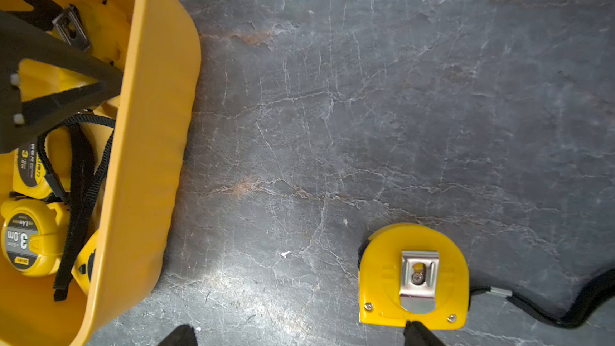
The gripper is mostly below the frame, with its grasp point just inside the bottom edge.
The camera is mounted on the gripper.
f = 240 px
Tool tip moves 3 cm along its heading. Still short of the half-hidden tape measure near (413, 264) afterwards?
Yes

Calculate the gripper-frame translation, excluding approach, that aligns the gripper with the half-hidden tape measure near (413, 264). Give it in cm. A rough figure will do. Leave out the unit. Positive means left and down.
(-6, +0)

